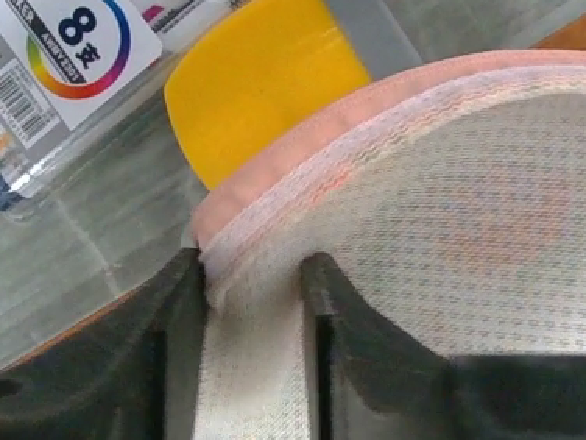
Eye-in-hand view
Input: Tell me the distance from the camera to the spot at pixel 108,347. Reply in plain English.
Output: The distance from the camera to the spot at pixel 108,347 is 9.0cm.
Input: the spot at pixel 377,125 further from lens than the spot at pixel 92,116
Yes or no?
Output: no
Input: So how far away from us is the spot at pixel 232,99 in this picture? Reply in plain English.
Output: The z-distance from the camera to the spot at pixel 232,99 is 14.3cm.
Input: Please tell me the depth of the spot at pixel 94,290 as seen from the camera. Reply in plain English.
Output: The range from the camera to the spot at pixel 94,290 is 18.5cm.
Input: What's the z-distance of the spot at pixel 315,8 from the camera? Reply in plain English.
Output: The distance between the lens and the spot at pixel 315,8 is 14.0cm.
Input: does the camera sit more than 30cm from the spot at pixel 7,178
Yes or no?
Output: no
